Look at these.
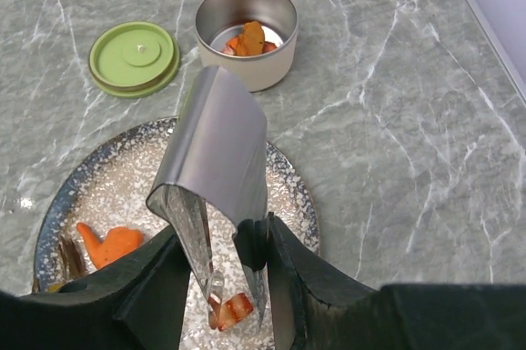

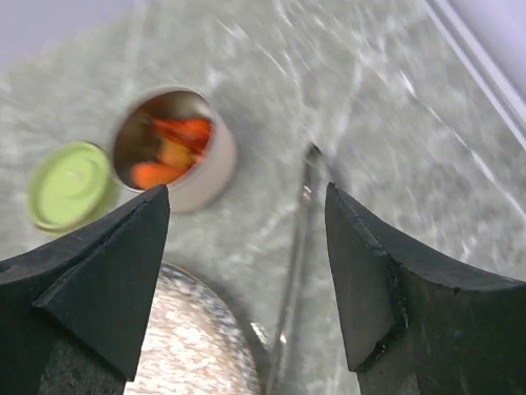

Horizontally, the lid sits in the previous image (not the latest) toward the left.
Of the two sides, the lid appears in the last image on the left.
